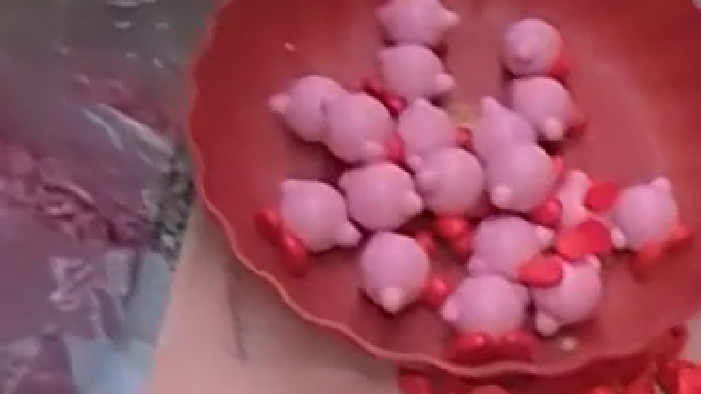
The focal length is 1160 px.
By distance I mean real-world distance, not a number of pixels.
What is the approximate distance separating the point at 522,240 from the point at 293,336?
0.337ft

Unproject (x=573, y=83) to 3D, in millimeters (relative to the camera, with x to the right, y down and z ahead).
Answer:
(109, -55, 559)

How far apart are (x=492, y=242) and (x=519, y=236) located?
0.037 ft

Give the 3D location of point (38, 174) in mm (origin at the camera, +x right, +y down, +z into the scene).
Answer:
(-306, -24, 1191)

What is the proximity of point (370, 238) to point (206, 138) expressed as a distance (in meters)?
0.143

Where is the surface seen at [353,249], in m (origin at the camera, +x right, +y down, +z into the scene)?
(0.002, 0.022, 0.490)

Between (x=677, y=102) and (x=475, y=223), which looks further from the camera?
(x=677, y=102)

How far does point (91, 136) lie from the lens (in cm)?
114.9

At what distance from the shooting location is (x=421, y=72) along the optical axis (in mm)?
542

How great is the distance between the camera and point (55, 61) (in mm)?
1207

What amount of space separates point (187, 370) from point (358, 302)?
2.89 inches

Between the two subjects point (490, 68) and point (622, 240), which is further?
point (490, 68)

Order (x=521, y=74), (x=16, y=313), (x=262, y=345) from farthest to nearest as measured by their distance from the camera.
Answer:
(x=16, y=313)
(x=521, y=74)
(x=262, y=345)

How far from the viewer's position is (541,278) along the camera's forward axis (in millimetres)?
467

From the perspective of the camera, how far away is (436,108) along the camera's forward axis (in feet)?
1.693

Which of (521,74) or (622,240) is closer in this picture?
(622,240)

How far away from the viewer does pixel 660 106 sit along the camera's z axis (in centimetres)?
54.8

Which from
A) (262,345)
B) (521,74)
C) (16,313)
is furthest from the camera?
(16,313)

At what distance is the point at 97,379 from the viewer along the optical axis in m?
0.485

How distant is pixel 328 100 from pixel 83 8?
0.790 m

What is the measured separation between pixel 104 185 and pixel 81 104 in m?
0.087

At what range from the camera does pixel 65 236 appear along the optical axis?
1178 millimetres

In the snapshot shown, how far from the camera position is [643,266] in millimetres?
494
